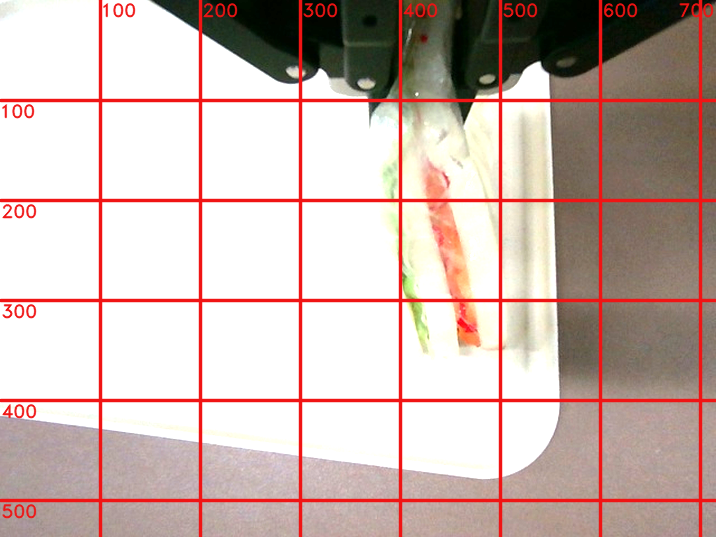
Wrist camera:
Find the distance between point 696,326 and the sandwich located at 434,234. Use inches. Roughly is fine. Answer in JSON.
{"result_in": 6}

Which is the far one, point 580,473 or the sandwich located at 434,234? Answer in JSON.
{"result": "point 580,473"}

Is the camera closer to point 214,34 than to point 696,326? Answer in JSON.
{"result": true}

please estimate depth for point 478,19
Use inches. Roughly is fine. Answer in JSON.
{"result_in": 4}

